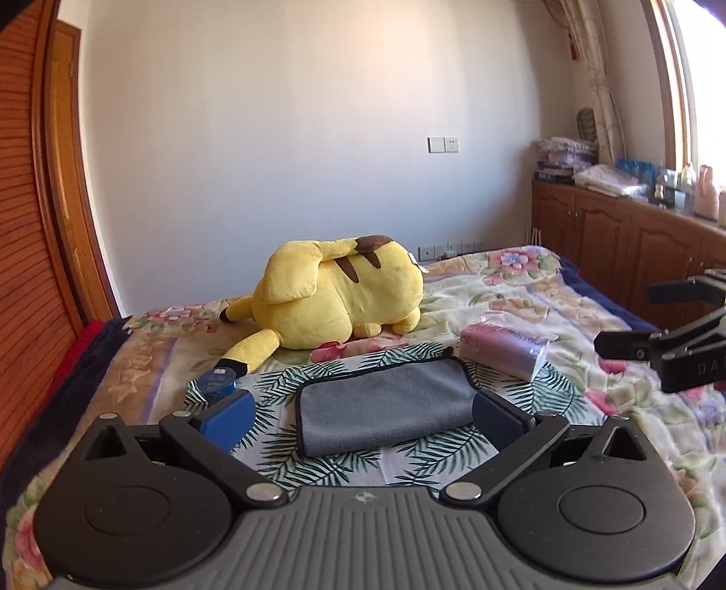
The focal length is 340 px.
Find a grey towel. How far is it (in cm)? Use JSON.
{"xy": [384, 406], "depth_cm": 49.6}
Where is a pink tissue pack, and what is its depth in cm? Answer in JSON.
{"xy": [517, 353], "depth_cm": 52.4}
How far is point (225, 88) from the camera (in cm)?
123.2
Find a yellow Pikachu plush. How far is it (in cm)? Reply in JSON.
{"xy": [318, 293], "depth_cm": 67.9}
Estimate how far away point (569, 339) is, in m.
0.650
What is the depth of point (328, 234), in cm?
165.5
